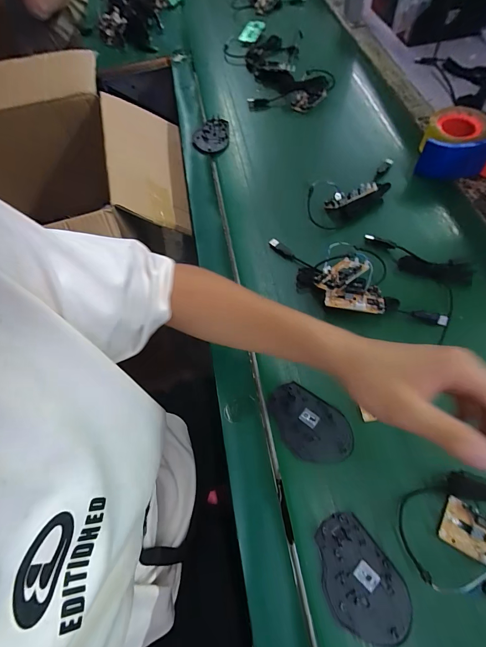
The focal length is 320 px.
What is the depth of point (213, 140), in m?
0.66
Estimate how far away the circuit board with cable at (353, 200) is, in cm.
54.9
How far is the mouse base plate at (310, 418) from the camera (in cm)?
38.8
